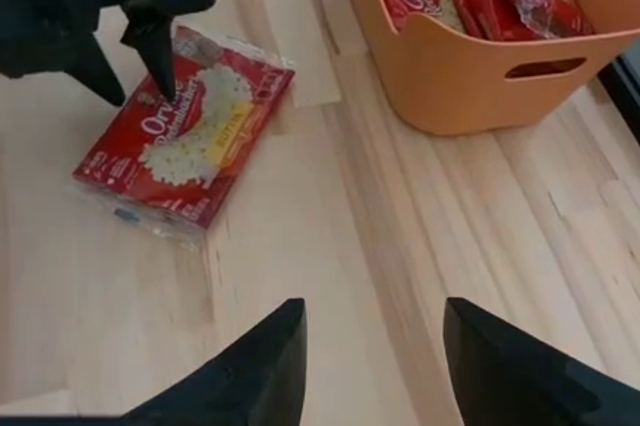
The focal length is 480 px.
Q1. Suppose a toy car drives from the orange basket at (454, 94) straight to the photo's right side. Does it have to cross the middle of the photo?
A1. no

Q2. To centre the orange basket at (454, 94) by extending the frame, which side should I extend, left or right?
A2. right

